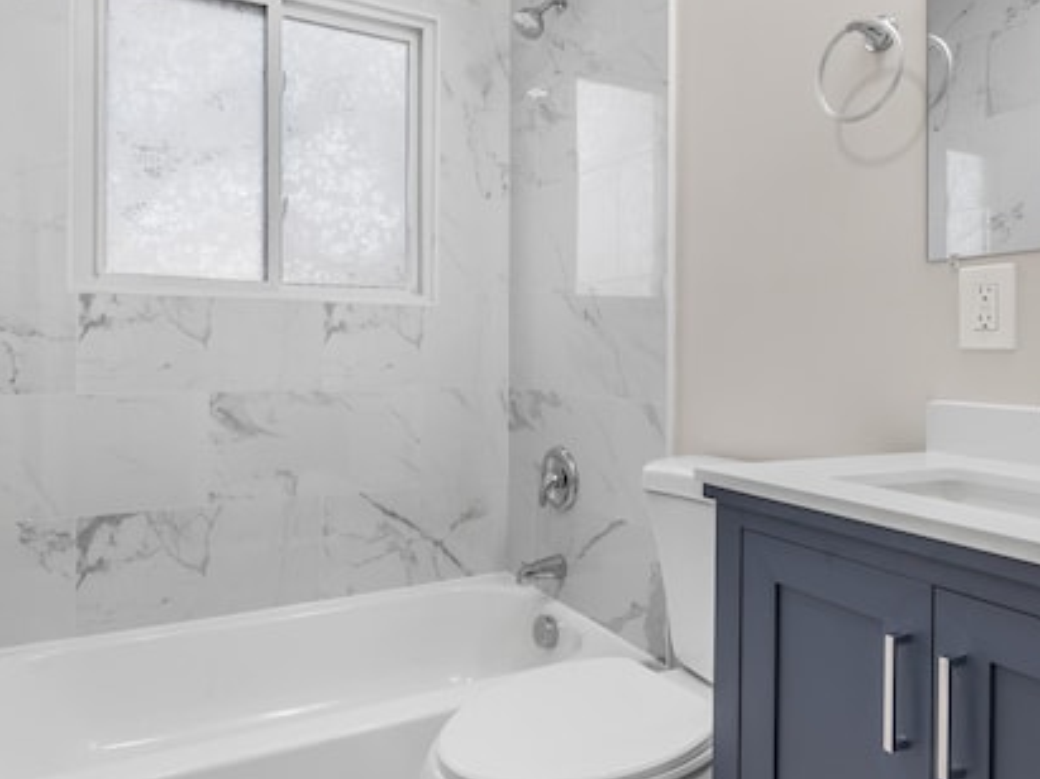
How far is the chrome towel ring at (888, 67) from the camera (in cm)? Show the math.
Edge pixels: (859, 18), (858, 123)
Actual size ~ 18.7 cm
Apparent size = sqrt((859 - 858)**2 + (123 - 18)**2) = 105 px
Focal length ~ 760 px
Distance from the camera = focal length * actual size / apparent size = 760 * 18.7 / 105 = 135.4 cm
